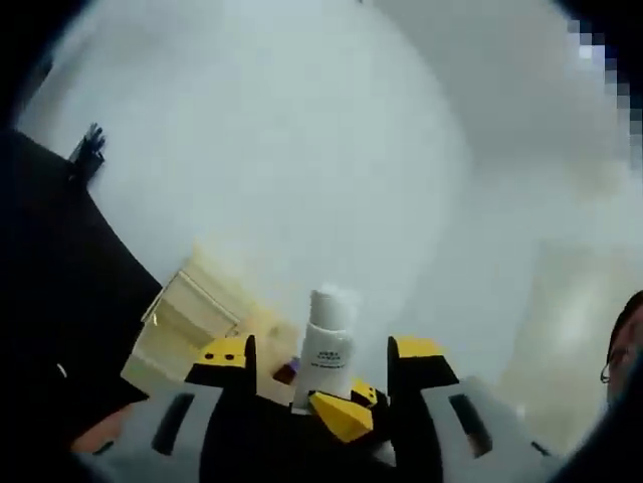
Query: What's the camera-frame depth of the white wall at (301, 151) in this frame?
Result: About 54.2 centimetres.
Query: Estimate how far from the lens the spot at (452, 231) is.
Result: The camera is 88.7 centimetres from the spot at (452, 231).
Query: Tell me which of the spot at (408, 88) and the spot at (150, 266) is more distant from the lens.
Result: Farther: the spot at (408, 88)
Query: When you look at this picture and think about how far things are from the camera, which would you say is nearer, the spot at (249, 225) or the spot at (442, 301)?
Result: The spot at (249, 225) is nearer the lens.
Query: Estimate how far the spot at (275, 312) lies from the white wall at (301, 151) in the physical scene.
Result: I get 44.6 centimetres.
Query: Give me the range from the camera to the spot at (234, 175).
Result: It's roughly 46.3 centimetres from the lens.
